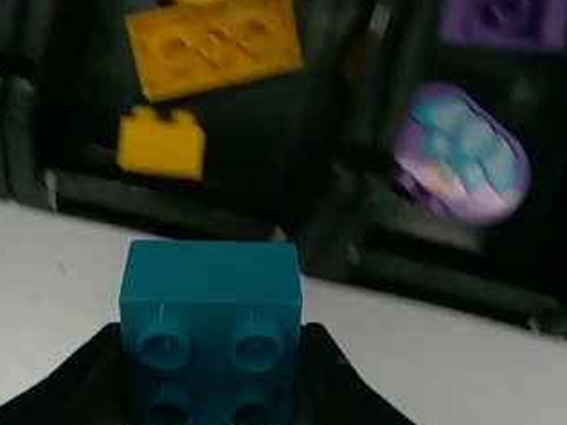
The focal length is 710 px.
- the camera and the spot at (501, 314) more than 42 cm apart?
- No.
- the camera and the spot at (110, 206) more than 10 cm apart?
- Yes.
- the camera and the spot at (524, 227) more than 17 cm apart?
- Yes.
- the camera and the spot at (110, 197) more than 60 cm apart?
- No.
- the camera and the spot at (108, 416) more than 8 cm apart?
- Yes.
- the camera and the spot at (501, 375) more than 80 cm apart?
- No.
